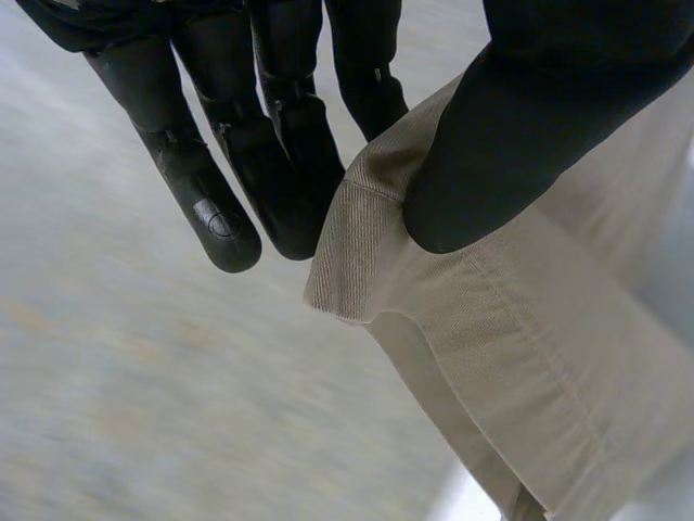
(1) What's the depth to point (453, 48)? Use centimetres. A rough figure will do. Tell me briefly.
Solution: Point (453, 48) has a depth from the camera of 69 cm.
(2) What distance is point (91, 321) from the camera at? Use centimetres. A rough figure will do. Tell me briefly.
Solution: The distance from the camera to point (91, 321) is 56 cm.
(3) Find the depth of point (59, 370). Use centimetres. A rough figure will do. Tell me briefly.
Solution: Measured from the camera, point (59, 370) is 54 cm away.
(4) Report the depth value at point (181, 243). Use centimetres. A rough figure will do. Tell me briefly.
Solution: Point (181, 243) lies at roughly 59 cm from the camera.
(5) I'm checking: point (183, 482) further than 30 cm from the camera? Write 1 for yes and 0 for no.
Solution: 1
